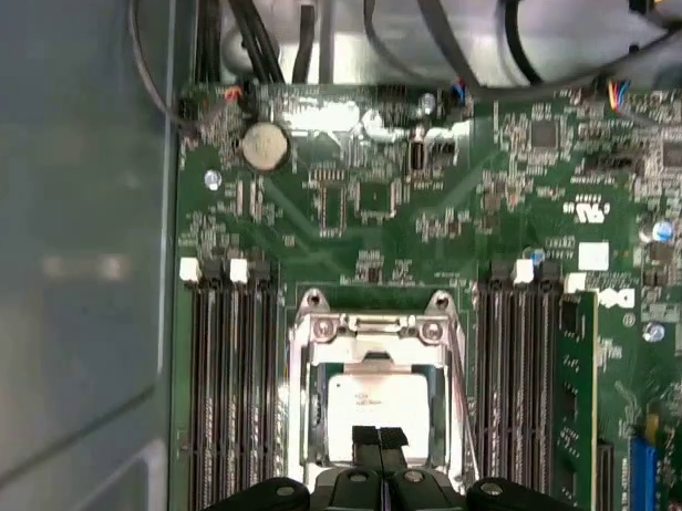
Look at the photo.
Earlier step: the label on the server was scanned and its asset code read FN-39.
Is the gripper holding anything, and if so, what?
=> The gripper's fingertips are over the processor, but it doesn't clearly hold anything.
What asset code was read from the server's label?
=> FN-39
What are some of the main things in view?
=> Circuit board, processor in a metal socket, memory slots, coin battery, cables, black gripper
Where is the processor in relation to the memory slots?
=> The processor is between the two groups of memory slots.
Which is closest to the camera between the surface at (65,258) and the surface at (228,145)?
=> The surface at (65,258)
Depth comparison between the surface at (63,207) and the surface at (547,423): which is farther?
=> The surface at (547,423)
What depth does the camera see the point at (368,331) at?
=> Approximately 7.3 inches
